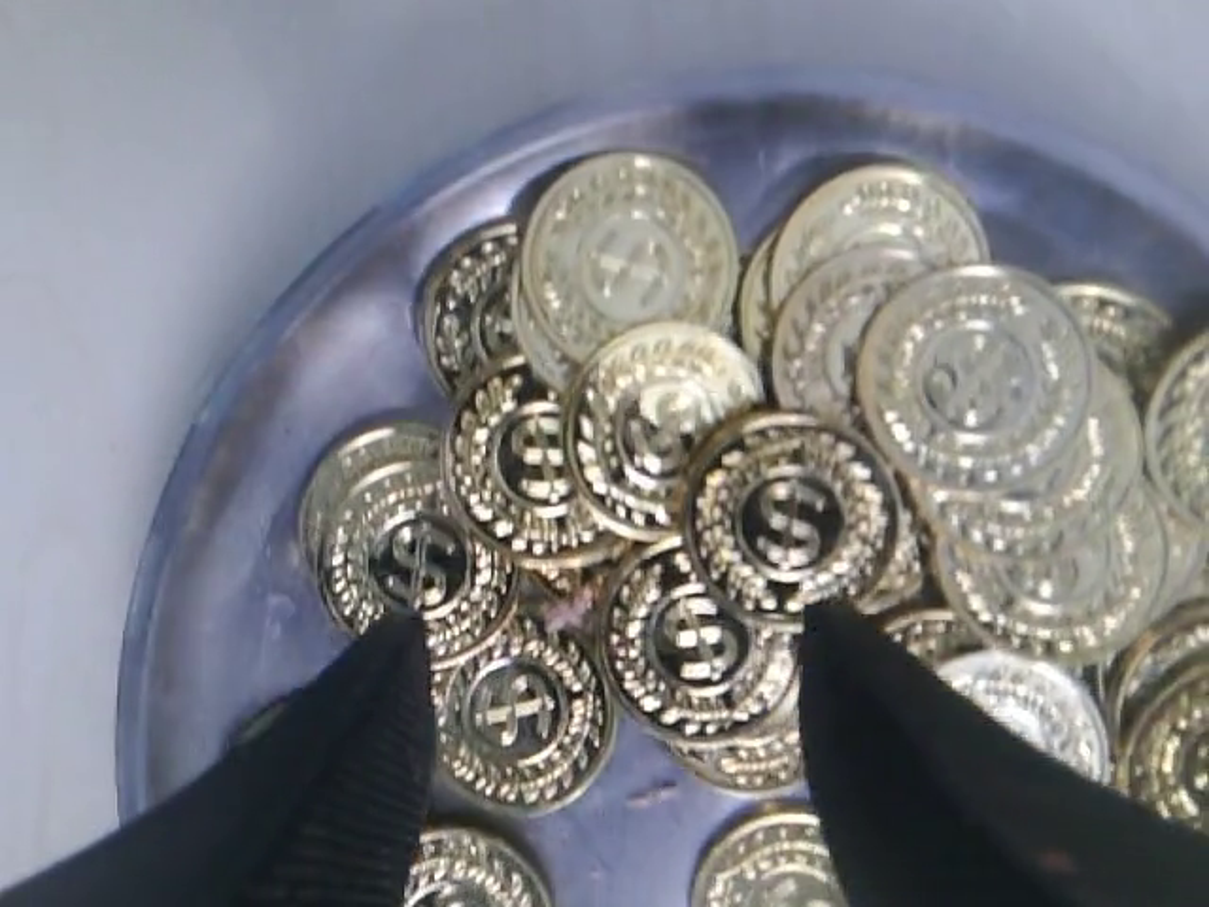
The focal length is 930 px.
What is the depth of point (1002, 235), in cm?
14.3
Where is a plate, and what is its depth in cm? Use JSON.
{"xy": [229, 628], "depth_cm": 15.7}
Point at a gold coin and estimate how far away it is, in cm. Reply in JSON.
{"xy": [669, 378], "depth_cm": 14.8}
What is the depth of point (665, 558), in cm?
15.1
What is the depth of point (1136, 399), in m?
0.138
